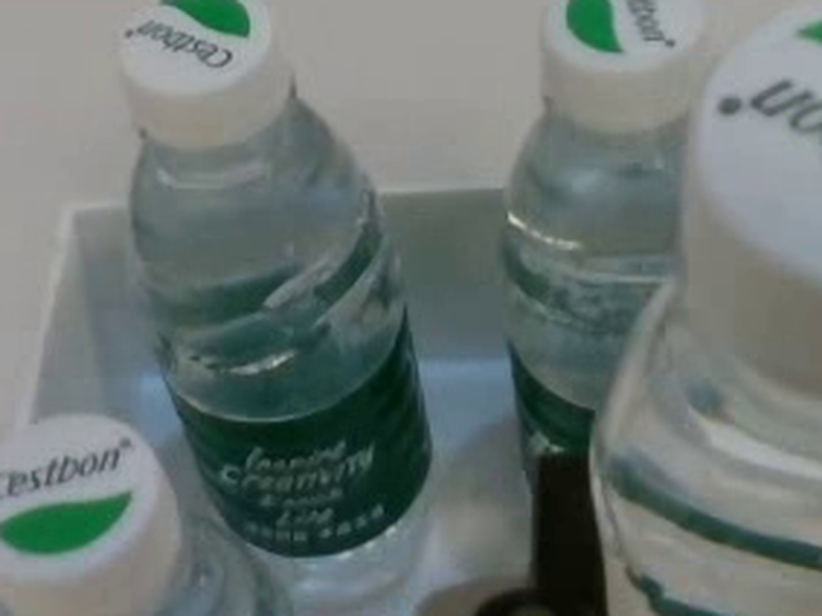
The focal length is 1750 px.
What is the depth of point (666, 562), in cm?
16.1
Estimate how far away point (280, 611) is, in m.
0.32
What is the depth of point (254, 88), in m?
0.34
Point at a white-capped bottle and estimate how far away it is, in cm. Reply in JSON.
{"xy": [265, 265], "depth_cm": 36.9}
